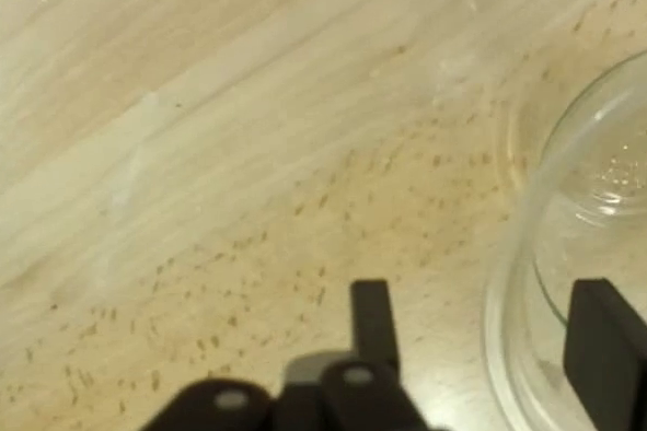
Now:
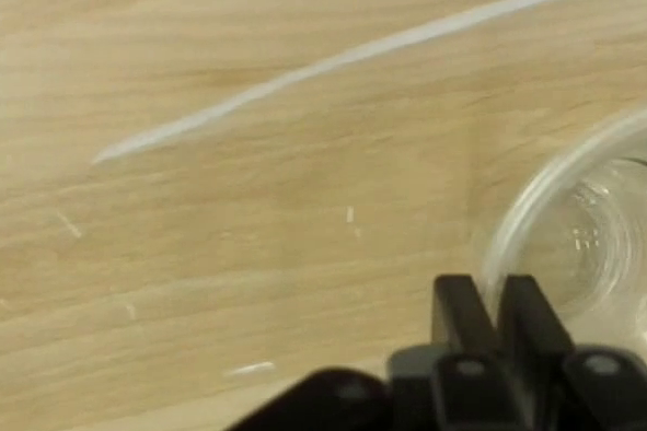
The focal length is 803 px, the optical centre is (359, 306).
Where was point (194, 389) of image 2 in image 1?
out of view
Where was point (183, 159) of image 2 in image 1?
out of view
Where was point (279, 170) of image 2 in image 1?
out of view
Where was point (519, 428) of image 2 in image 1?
on the gripper
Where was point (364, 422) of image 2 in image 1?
on the gripper
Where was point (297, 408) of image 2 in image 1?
on the gripper
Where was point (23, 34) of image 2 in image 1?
out of view
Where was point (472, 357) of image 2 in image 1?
on the gripper
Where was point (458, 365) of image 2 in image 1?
on the gripper
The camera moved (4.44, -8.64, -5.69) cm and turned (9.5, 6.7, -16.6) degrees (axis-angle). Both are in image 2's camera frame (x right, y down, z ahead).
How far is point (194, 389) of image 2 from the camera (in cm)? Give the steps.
Same point in image 1: out of view, so can't triangulate
Depth by eye ≈ 27.9 cm
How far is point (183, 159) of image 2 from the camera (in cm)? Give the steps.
Same point in image 1: out of view, so can't triangulate
Depth by eye ≈ 25.9 cm
